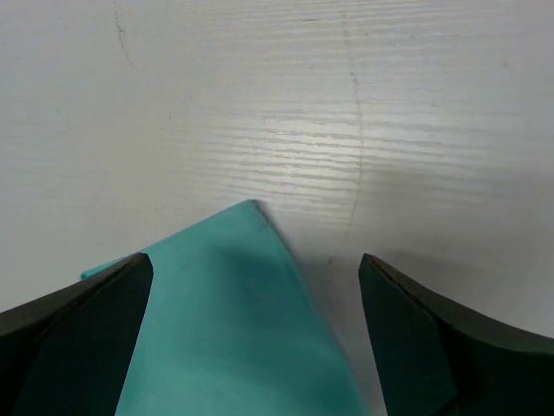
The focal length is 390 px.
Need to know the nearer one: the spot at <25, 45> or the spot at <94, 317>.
The spot at <94, 317>.
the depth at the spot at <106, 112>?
21.5 centimeters.
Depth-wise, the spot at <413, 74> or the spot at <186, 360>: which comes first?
The spot at <413, 74>.
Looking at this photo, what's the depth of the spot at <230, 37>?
19.4 centimeters.
